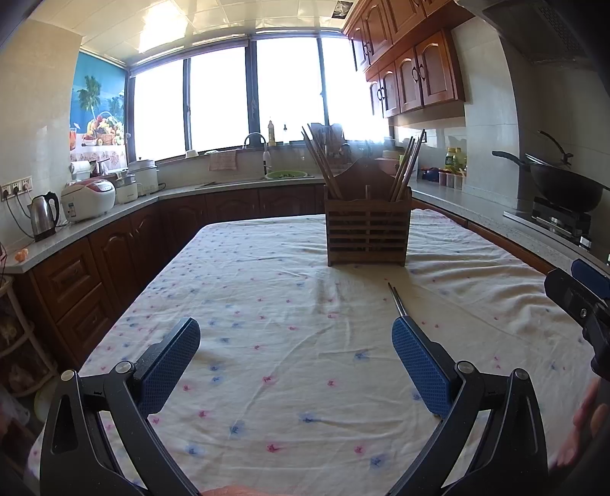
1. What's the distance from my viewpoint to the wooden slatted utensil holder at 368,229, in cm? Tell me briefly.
37 cm or so.
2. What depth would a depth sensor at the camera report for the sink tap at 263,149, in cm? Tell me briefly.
About 181 cm.
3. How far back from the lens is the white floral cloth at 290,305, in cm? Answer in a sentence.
Its depth is about 30 cm.
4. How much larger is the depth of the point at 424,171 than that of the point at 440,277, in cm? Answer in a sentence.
The point at 424,171 is 109 cm farther back.
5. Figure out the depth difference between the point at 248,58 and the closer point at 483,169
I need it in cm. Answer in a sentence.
The point at 248,58 sits 92 cm further back.
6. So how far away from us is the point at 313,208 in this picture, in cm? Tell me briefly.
Depth: 148 cm.
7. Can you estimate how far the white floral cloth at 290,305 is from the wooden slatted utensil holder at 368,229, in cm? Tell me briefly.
~18 cm
